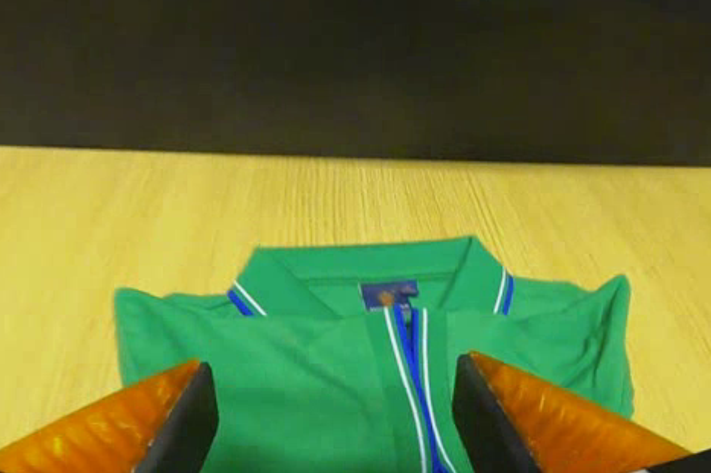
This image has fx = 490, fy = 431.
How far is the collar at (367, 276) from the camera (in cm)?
27.7
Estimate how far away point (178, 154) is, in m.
0.36
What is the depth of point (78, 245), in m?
0.28
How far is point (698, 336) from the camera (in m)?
0.25
